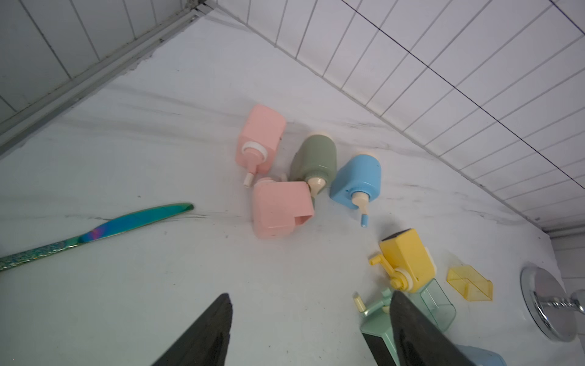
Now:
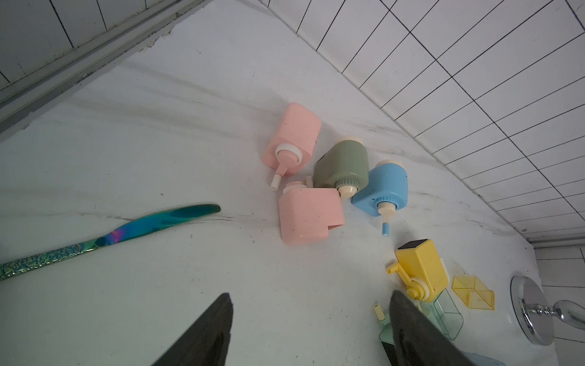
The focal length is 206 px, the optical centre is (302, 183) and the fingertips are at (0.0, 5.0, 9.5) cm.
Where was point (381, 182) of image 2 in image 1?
[352, 173]
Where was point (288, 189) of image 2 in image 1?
[256, 184]
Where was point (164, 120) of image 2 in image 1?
[144, 131]
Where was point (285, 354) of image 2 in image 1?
[258, 344]
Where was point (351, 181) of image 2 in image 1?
[318, 173]
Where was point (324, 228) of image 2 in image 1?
[291, 219]
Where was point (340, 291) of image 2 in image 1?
[317, 283]
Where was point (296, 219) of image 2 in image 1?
[262, 211]
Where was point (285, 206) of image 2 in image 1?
[255, 201]
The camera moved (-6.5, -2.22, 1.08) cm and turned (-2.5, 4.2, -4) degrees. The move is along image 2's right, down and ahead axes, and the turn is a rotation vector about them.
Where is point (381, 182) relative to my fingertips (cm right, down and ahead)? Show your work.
Match in image 1: (352, 173)
Lens distortion: small
Without the rotation = (352, 173) rotated by (2.5, -4.2, 4) degrees = (337, 167)
Parallax in x = 337 - 381 = -44 px
Pixels from centre = 337 - 302 = 35 px
Depth = (focal length * move right - pixels from centre * move ahead) / parallax = (206 * (-6.5) - 35 * 1.08) / (-44) = (-1339 - 37.8) / (-44) = -1376.8 / (-44) = 31.3 cm
Right of the camera = (x - centre x) * depth / focal length = (381 - 302) * 31.3 / 206 = 12.0 cm
Down from the camera = (y - centre y) * depth / focal length = (182 - 183) * 31.3 / 206 = -0.2 cm
From the fingertips = (right, down, depth) - fingertips = (12.0, -0.2, 31.3) - (0.0, 5.0, 9.5) = (12.0, -5.2, 21.8) cm
If I closed now, would that point be between the fingertips? no
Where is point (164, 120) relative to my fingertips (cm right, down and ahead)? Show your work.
Match in image 1: (144, 131)
Lens distortion: small
Without the rotation = (144, 131) rotated by (2.5, -4.2, 4) degrees = (121, 105)
Parallax in x = 121 - 164 = -43 px
Pixels from centre = 121 - 302 = -181 px
Depth = (focal length * move right - pixels from centre * move ahead) / parallax = (206 * (-6.5) - (-181) * 1.08) / (-43) = (-1339 - (-195.48)) / (-43) = -1143.52 / (-43) = 26.6 cm
Right of the camera: about -17.9 cm
Down from the camera: about -7.6 cm
From the fingertips = (right, down, depth) - fingertips = (-17.9, -7.6, 26.6) - (0.0, 5.0, 9.5) = (-17.9, -12.6, 17.1) cm
If I closed now, would that point be between the fingertips? no
